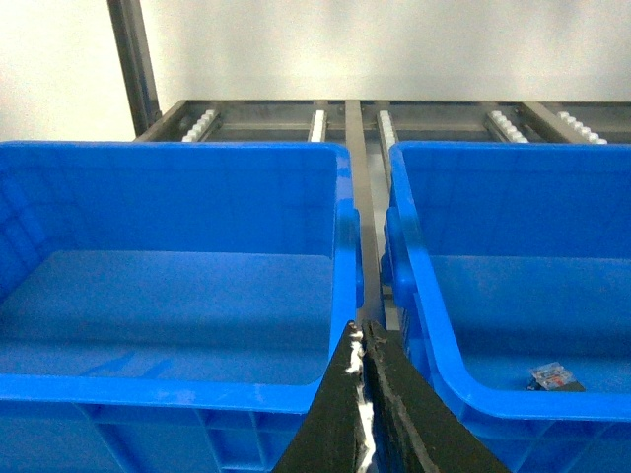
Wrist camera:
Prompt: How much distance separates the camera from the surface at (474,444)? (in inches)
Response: 2.5 in

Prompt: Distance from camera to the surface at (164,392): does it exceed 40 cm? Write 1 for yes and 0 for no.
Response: 0

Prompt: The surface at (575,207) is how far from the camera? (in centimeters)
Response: 47.9 cm

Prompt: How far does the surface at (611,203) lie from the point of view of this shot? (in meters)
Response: 0.475 m

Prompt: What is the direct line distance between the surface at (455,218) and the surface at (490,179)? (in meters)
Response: 0.062 m

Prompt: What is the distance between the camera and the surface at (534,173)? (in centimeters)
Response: 45.0 cm

